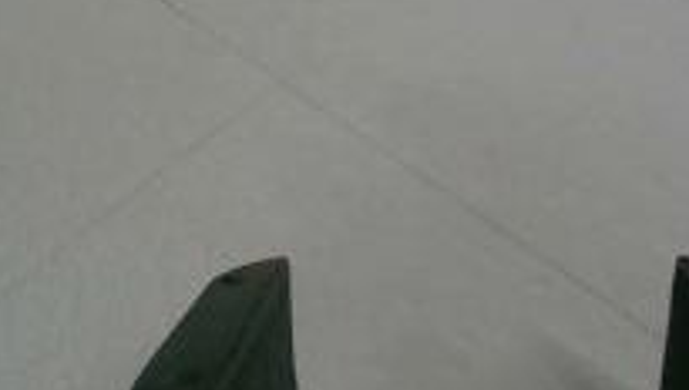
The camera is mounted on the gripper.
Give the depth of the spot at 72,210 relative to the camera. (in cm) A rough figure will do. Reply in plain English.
By my estimate, the spot at 72,210 is 14 centimeters from the camera.

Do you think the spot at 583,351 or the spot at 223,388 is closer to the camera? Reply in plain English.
Between the spot at 223,388 and the spot at 583,351, the nearer to the camera turns out to be the spot at 223,388.

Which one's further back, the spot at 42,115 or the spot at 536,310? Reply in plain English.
Between the spot at 42,115 and the spot at 536,310, the object deeper in the scene is the spot at 42,115.

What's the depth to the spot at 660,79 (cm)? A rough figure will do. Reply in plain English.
From the lens, the spot at 660,79 is about 16 centimeters away.

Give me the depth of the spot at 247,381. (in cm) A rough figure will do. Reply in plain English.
Relative to the camera, the spot at 247,381 sits at a depth of 8 centimeters.

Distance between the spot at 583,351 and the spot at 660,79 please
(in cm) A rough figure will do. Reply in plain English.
The estimated distance from the spot at 660,79 to the spot at 583,351 is 7 centimeters.

